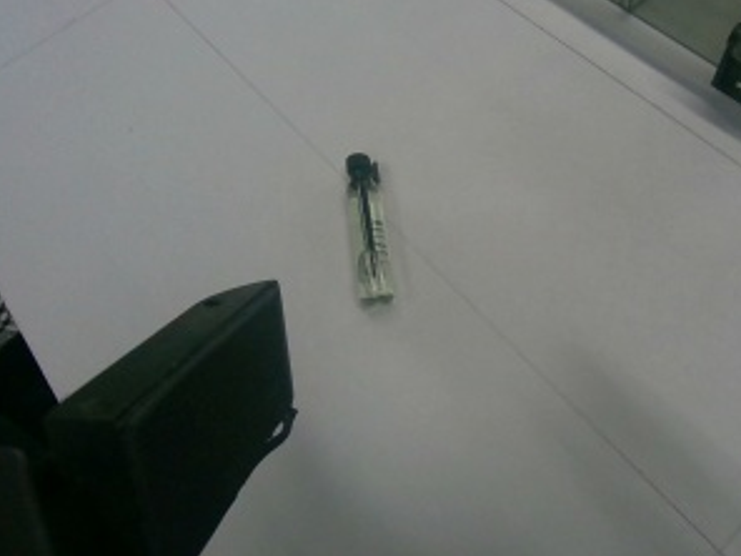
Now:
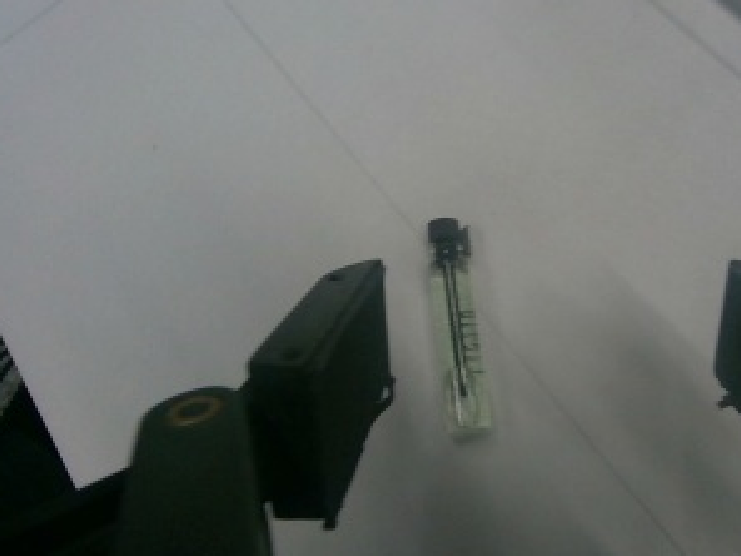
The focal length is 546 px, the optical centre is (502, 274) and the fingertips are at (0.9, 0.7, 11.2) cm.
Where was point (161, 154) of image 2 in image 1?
[135, 136]
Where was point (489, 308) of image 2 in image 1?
[394, 218]
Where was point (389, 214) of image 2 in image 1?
[318, 162]
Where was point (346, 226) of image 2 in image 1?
[284, 175]
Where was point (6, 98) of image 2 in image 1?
[4, 106]
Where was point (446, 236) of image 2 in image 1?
[360, 165]
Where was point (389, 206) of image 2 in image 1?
[317, 156]
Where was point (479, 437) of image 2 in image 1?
[381, 301]
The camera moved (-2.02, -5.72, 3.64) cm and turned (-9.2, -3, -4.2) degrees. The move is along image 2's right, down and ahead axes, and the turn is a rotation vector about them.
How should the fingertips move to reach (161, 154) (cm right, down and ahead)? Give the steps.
Same point in image 1: (135, 136)
Lens distortion: small
Corrected for the turn = (135, 136) rotated by (9.2, 3, 4.2) degrees = (170, 18)
Shift in y = 18 - 154 = -136 px
Pixels from centre = 18 - 274 = -256 px
Depth = (focal length * move down - pixels from centre * move ahead) / shift = (546 * (-5.72) - (-256) * 3.64) / (-136) = (-3123.12 - (-931.84)) / (-136) = -2191.28 / (-136) = 16.1 cm
Right of the camera = (x - centre x) * depth / focal length = (161 - 502) * 16.1 / 546 = -10.1 cm
Down from the camera = (y - centre y) * depth / focal length = (154 - 274) * 16.1 / 546 = -3.5 cm
Offset = (right, down, depth) - fingertips = (-10.1, -3.5, 16.1) - (0.9, 0.7, 11.2) = (-11.0, -4.2, 4.9) cm
Between the fingers? no
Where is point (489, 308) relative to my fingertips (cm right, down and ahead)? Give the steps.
Same point in image 1: (394, 218)
Lens distortion: small
Corrected for the turn = (394, 218) rotated by (9.2, 3, 4.2) degrees = (428, 121)
Shift in y = 121 - 308 = -187 px
Pixels from centre = 121 - 274 = -153 px
Depth = (focal length * move down - pixels from centre * move ahead) / shift = (546 * (-5.72) - (-153) * 3.64) / (-187) = (-3123.12 - (-556.92)) / (-187) = -2566.2 / (-187) = 13.7 cm
Right of the camera = (x - centre x) * depth / focal length = (489 - 502) * 13.7 / 546 = -0.3 cm
Down from the camera = (y - centre y) * depth / focal length = (308 - 274) * 13.7 / 546 = 0.9 cm
Offset = (right, down, depth) - fingertips = (-0.3, 0.9, 13.7) - (0.9, 0.7, 11.2) = (-1.2, 0.2, 2.5) cm
Between the fingers? no
